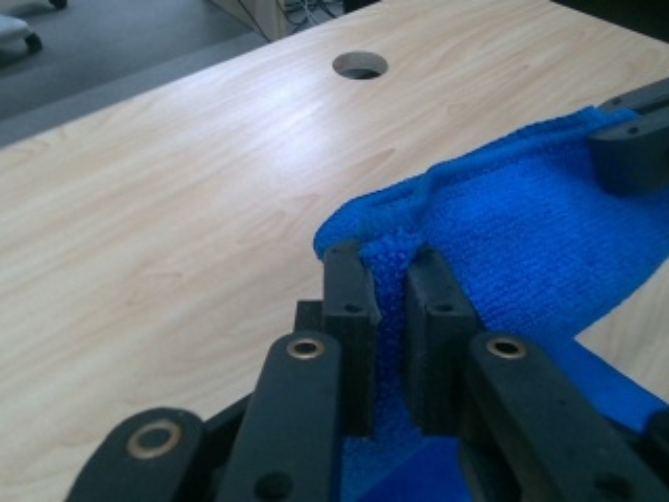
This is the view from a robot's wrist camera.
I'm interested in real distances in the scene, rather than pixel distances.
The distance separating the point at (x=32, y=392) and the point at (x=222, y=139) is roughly 20.3 centimeters.
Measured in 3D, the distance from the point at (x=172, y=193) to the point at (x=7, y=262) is 10.2 centimeters.
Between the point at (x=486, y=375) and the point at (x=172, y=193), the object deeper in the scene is the point at (x=172, y=193).
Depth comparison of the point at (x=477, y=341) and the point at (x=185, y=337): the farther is the point at (x=185, y=337).
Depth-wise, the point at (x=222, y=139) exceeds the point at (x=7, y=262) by 7.3 centimeters.
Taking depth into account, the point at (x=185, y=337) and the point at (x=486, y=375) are 19.8 centimeters apart.
